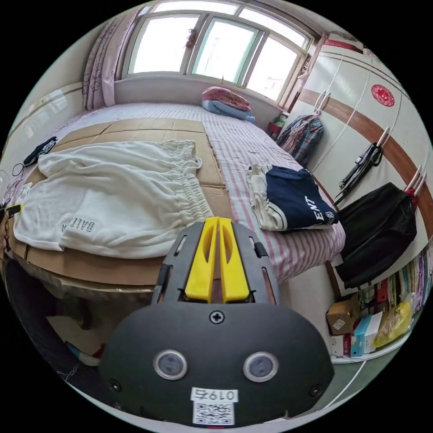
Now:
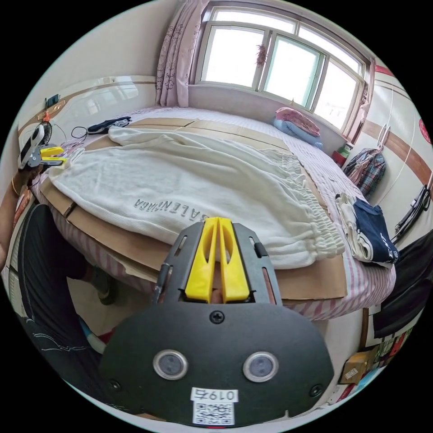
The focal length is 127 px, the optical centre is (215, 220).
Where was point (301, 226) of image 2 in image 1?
[171, 216]
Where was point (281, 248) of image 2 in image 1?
[149, 240]
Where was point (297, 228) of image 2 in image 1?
[168, 219]
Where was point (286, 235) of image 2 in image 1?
[157, 227]
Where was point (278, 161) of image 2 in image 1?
[173, 152]
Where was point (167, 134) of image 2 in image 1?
[73, 158]
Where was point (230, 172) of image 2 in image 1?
[115, 182]
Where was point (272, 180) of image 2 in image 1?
[145, 180]
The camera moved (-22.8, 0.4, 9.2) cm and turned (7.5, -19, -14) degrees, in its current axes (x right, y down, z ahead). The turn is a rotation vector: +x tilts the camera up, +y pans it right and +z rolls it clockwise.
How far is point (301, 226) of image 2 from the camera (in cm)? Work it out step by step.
Same point in image 1: (171, 216)
Lens distortion: too large to triangulate
Depth by eye ≈ 29.0 cm
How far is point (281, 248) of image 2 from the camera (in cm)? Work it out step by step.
Same point in image 1: (149, 240)
Lens distortion: too large to triangulate
Depth by eye ≈ 26.1 cm
